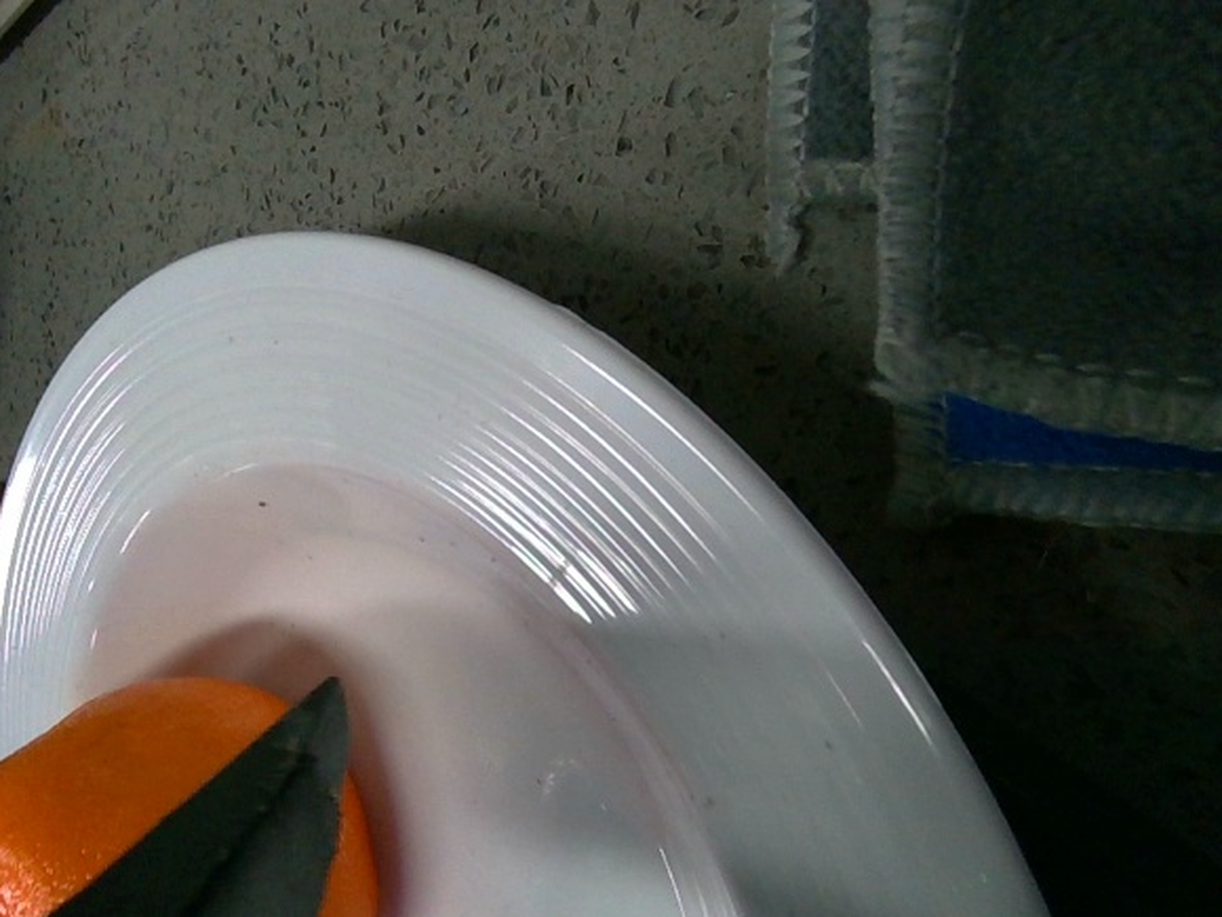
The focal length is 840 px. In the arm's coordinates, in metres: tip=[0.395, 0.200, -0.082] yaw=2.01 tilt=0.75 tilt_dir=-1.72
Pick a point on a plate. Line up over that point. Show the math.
Plate: pixel (508, 485)
Going straight down, the gripper lands at: (614, 704)
Offset right in the picture ≈ -0.010 m
Offset up in the picture ≈ 0.026 m
Picture right, in the arm's axes = (cos(yaw), sin(yaw)) = (cos(2.01), sin(2.01)) = (-0.425, 0.905)
Picture up, in the arm's axes = (-sin(yaw), cos(yaw)) = (-0.905, -0.425)
Move = offset right × picture right + offset up × picture up = -0.010 × (-0.425, 0.905) + 0.026 × (-0.905, -0.425) = (-0.019, -0.020) m
Goal = tip + move = (0.395, 0.200) + (-0.019, -0.020) = (0.376, 0.180) m
Length of the move = √((-0.019)² + (-0.020)²) = 0.028 m
Already lined up (within 0.02 m)? 0.028 ≥ 0.02, so no
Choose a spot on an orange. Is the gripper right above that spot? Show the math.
Orange: pixel (45, 854)
Going straight down, the gripper lands at: (614, 704)
Offset right in the picture ≈ -0.074 m
Offset up in the picture ≈ -0.030 m
Picture right, in the arm's axes = (cos(yaw), sin(yaw)) = (cos(2.01), sin(2.01)) = (-0.425, 0.905)
Picture up, in the arm's axes = (-sin(yaw), cos(yaw)) = (-0.905, -0.425)
Move = offset right × picture right + offset up × picture up = -0.074 × (-0.425, 0.905) + (-0.030) × (-0.905, -0.425) = (0.059, -0.054) m
Goal = tip + move = (0.395, 0.200) + (0.059, -0.054) = (0.454, 0.146) m
Length of the move = √(0.059² + (-0.054)²) = 0.080 m
Lined up (within 0.02 m)? 0.080 ≥ 0.02, so no
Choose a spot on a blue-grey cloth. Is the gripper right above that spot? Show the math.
Blue-grey cloth: pixel (1033, 254)
Going straight down, the gripper lands at: (614, 704)
Offset right in the picture ≈ 0.038 m
Offset up in the picture ≈ 0.051 m
Picture right, in the arm's axes = (cos(yaw), sin(yaw)) = (cos(2.01), sin(2.01)) = (-0.425, 0.905)
Picture up, in the arm's axes = (-sin(yaw), cos(yaw)) = (-0.905, -0.425)
Move = offset right × picture right + offset up × picture up = 0.038 × (-0.425, 0.905) + 0.051 × (-0.905, -0.425) = (-0.062, 0.013) m
Goal = tip + move = (0.395, 0.200) + (-0.062, 0.013) = (0.333, 0.213) m
Length of the move = √((-0.062)² + 0.013²) = 0.063 m
Lined up (within 0.02 m)? 0.063 ≥ 0.02, so no
